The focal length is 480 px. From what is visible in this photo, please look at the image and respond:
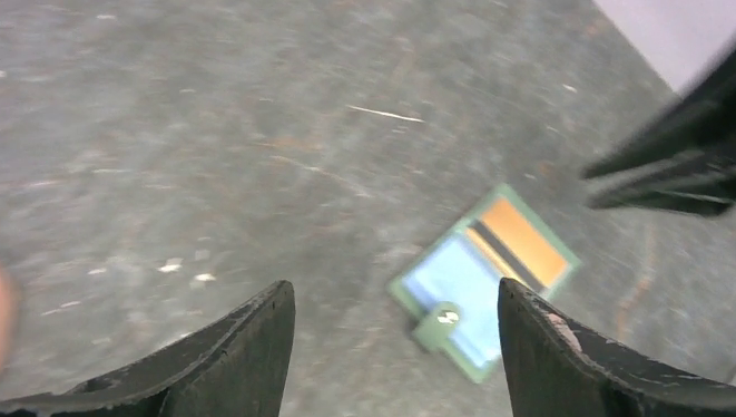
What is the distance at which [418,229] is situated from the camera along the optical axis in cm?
41.3

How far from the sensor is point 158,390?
70 mm

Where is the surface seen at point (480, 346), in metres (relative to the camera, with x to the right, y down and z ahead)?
(0.089, 0.109, 0.372)

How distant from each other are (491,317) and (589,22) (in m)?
0.431

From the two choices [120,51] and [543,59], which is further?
[543,59]

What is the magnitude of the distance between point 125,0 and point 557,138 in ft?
1.411

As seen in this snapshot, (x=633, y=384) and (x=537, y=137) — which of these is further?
(x=537, y=137)

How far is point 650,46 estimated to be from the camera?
60.5 cm

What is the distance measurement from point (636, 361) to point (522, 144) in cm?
43.0

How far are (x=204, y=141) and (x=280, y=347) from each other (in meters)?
0.309

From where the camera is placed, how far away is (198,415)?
78mm

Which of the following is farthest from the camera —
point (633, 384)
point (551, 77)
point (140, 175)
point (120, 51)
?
point (551, 77)

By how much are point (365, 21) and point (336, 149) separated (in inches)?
6.36

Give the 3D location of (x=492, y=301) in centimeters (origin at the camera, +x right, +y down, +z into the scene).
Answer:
(10.3, 7.7, 38.9)

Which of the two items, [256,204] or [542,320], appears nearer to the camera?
[542,320]

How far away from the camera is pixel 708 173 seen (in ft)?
0.804

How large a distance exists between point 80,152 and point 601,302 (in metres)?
0.450

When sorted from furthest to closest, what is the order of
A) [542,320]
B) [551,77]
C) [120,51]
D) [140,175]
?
[551,77]
[120,51]
[140,175]
[542,320]

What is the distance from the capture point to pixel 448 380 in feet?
1.186

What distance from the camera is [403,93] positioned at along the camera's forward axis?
475 millimetres

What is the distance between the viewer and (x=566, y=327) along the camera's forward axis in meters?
0.099

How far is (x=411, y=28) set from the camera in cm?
51.6

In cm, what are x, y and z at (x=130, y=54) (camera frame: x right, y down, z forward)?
(-19.8, -12.9, 42.2)
